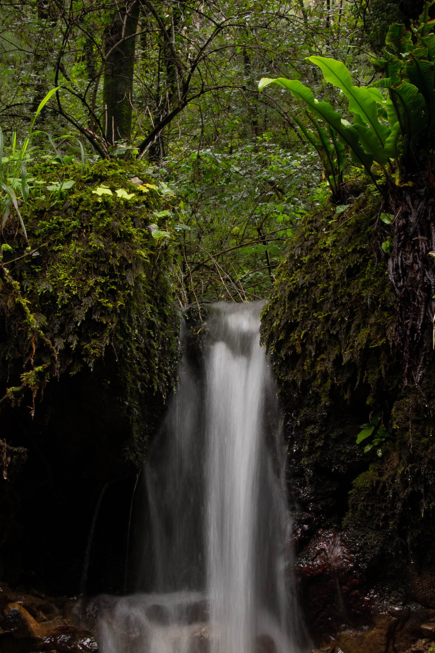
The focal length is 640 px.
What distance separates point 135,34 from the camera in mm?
6313

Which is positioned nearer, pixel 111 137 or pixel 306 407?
pixel 306 407

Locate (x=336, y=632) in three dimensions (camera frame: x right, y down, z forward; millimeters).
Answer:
(692, 1780, 3657)

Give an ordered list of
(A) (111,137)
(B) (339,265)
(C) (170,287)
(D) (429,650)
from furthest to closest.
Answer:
(A) (111,137), (C) (170,287), (B) (339,265), (D) (429,650)

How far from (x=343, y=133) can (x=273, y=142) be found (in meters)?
4.37

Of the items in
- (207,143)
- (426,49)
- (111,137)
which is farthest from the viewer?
(207,143)

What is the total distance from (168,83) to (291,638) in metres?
5.26

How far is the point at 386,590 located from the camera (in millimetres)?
3540

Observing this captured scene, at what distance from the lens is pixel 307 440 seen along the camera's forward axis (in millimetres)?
4063

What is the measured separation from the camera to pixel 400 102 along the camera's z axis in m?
3.16

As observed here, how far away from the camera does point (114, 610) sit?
4.14 meters

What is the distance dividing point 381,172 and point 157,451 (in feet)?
8.00

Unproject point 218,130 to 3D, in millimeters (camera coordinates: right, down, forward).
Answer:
(6, -2369, 7977)

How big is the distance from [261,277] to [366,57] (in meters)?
3.73

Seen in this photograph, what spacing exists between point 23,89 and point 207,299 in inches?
115

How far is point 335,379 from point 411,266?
816mm

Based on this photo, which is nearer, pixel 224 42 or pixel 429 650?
pixel 429 650

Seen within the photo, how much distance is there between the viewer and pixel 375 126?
132 inches

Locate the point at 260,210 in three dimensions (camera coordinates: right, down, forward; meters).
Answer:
(0.45, -1.19, 6.73)

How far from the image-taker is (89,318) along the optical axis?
3873mm

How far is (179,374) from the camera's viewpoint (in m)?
4.68

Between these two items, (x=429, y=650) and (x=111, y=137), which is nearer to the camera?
(x=429, y=650)

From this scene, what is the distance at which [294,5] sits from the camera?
27.8ft
